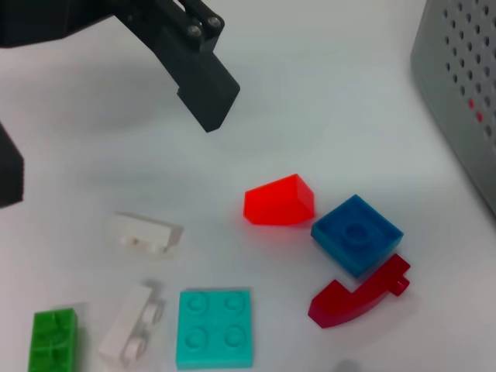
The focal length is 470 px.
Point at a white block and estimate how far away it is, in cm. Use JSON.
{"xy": [122, 346], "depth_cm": 18.9}
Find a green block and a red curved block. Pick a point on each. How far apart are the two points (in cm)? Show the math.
Green block: pixel (52, 353), depth ≈ 19.1 cm
Red curved block: pixel (335, 306), depth ≈ 20.6 cm
Gap across the image ≈ 11.8 cm
Depth gap = 20.6 − 19.1 = 1.5 cm
Distance = √(gap across the image² + depth gap²) = √(11.8² + 1.5²) = 11.9 cm
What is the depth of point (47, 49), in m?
0.335
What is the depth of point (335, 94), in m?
0.315
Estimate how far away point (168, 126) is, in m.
0.292
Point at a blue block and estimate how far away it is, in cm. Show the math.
Position in the image: (353, 232)
Opposite edges: (332, 210), (380, 258)
Apparent size = √((380 − 332)² + (258 − 210)²) = 68 px
Physical size ≈ 3.3 cm
Depth = focal length × physical size / apparent size = 470 × 3.3 / 68 = 22.8 cm
